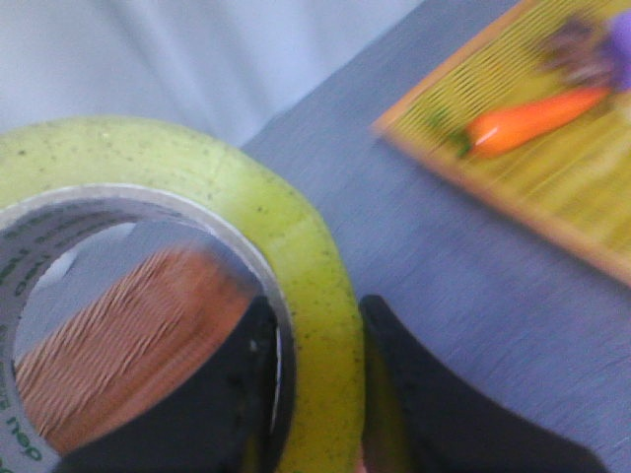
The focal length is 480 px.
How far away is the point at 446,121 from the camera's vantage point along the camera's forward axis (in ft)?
1.421

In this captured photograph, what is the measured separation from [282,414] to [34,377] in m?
0.359

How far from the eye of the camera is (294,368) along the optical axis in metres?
0.080

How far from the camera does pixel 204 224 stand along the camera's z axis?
0.101m

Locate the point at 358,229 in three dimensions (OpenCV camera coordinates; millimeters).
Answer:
(38, 11, 441)

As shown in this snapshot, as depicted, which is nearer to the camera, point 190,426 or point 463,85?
point 190,426

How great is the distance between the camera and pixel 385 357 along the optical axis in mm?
82

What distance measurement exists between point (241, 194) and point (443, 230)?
13.78 inches

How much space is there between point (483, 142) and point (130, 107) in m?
0.297

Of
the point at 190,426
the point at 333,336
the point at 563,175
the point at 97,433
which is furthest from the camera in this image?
the point at 563,175

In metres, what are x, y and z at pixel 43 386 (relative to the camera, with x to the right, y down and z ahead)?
(-0.199, 0.124, 0.358)

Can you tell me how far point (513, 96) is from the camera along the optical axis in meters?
0.476

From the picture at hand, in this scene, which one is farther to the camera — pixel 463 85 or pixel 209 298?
pixel 463 85

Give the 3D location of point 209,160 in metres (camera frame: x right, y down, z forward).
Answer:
(-0.022, -0.012, 0.102)

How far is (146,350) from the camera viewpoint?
1.302ft

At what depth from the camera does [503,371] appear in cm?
35.9

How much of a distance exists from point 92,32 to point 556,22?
1.370 ft

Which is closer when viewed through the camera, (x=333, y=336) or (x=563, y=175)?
(x=333, y=336)

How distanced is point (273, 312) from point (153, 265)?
0.977ft

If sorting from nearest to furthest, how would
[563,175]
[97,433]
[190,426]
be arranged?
[190,426]
[97,433]
[563,175]

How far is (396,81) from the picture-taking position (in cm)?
53.0

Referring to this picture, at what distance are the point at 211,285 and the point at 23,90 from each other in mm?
190

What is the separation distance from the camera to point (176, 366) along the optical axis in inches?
15.17
